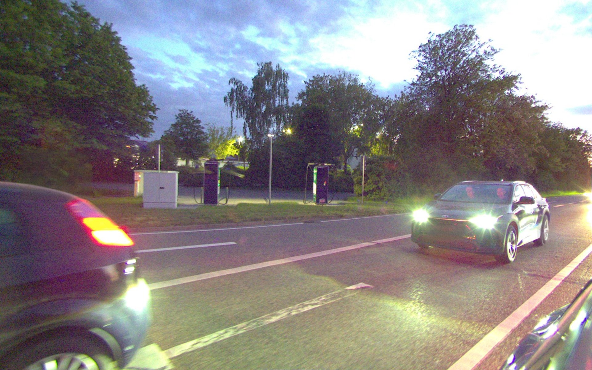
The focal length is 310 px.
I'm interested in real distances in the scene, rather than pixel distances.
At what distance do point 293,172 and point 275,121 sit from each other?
6243mm

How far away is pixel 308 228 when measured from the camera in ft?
32.3

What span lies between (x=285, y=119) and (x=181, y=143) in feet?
64.3

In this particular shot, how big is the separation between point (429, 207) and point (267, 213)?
691cm

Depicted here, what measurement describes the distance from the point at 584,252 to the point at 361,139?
33768mm

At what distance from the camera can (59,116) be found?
2021cm

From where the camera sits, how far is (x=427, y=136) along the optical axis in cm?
3228

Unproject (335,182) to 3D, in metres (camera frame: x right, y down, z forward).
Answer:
(5.69, 0.15, 39.76)

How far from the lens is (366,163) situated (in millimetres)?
19609

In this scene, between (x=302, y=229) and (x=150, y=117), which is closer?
(x=302, y=229)

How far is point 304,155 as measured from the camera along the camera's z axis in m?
36.6

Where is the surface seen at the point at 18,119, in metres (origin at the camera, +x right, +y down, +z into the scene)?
(-13.92, -3.04, 15.57)

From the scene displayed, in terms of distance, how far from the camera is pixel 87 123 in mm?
21659

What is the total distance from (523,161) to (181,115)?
148ft

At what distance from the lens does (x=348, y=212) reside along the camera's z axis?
565 inches

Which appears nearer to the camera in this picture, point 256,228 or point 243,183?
point 256,228

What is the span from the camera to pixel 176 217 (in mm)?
11073

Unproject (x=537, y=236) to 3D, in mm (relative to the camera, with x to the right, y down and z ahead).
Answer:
(5638, 1212, 7032)

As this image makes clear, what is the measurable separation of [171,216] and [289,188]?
2394cm

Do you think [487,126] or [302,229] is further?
[487,126]

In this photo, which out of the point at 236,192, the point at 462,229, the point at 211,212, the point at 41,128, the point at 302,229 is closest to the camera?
the point at 462,229

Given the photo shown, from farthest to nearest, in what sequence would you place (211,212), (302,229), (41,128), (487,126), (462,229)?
(487,126) > (41,128) > (211,212) > (302,229) > (462,229)

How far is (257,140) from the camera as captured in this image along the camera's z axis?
3397 centimetres
